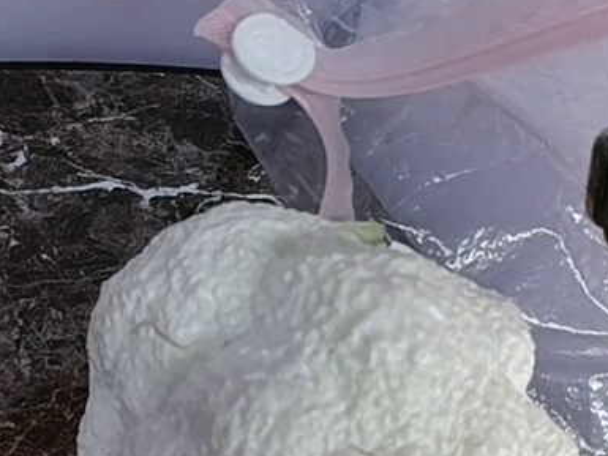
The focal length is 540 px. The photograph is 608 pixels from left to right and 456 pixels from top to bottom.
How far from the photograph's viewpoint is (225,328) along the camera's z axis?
87mm

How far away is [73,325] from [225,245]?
0.229m

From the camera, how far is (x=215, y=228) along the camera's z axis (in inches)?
3.80

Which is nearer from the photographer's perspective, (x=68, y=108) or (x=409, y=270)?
(x=409, y=270)

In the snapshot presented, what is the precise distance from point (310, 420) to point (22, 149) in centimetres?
34.3

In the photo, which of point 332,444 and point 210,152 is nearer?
point 332,444

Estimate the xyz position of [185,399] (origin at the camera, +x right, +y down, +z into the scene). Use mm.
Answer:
(-18, 26, 79)

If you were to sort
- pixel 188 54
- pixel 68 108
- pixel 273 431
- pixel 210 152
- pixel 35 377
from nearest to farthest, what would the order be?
1. pixel 273 431
2. pixel 35 377
3. pixel 68 108
4. pixel 210 152
5. pixel 188 54

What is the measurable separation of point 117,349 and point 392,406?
0.049 metres

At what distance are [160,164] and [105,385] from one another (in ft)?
1.121

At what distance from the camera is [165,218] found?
0.382 m

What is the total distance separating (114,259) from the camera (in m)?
0.332

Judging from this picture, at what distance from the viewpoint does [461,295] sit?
88mm

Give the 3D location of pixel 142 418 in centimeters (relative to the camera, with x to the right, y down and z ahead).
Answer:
(-2.7, 3.1, 8.4)

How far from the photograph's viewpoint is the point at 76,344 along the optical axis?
0.278 meters

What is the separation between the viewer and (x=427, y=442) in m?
0.074

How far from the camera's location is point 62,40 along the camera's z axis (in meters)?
0.431

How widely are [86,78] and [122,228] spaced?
16.3 cm

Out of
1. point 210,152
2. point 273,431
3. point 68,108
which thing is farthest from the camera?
point 210,152

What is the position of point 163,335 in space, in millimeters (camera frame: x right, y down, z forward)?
(-24, 18, 87)

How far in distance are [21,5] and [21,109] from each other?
0.308ft

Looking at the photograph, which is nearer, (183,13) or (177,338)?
(177,338)

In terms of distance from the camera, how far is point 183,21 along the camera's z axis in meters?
0.506
